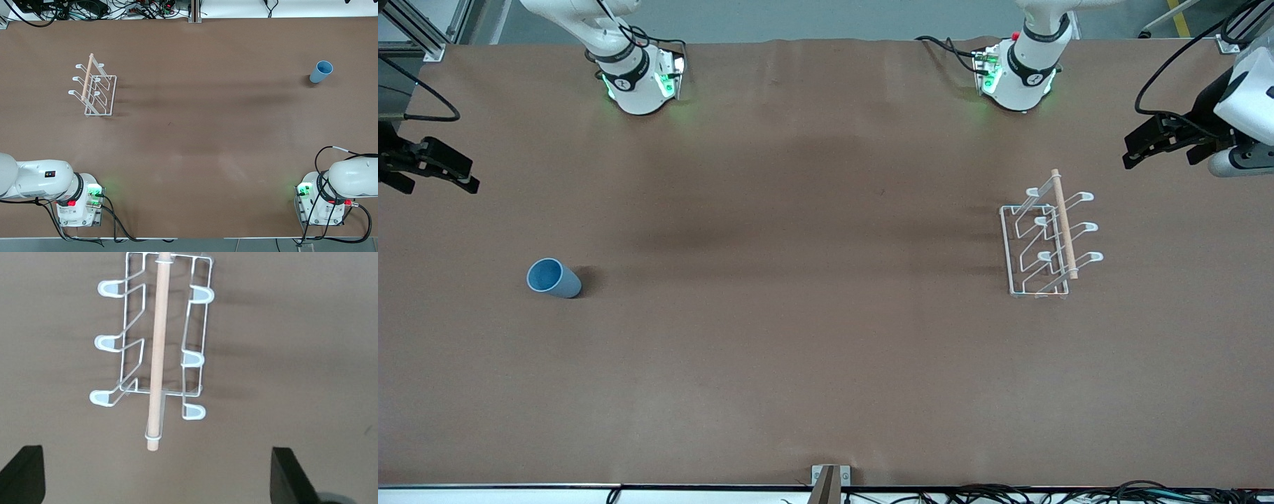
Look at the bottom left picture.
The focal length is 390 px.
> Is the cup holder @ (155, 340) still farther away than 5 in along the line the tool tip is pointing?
Yes.
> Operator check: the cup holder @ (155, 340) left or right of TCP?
Left.
